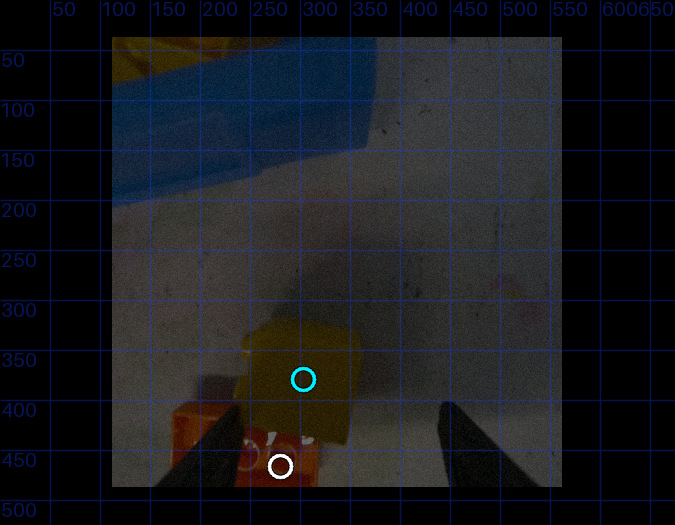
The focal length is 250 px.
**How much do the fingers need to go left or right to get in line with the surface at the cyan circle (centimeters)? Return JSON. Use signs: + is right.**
{"right_cm": -1.2}

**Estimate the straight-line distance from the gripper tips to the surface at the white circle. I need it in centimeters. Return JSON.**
{"answer_cm": 3.9}

